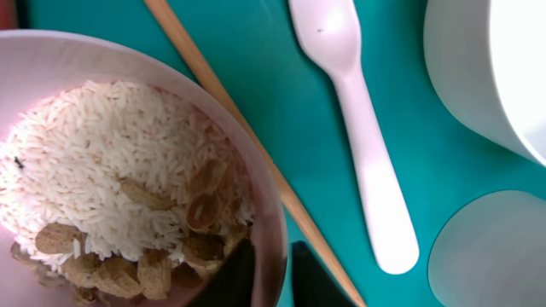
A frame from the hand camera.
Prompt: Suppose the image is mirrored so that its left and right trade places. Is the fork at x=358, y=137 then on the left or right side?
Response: left

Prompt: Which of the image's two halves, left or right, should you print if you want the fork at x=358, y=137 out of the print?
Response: left

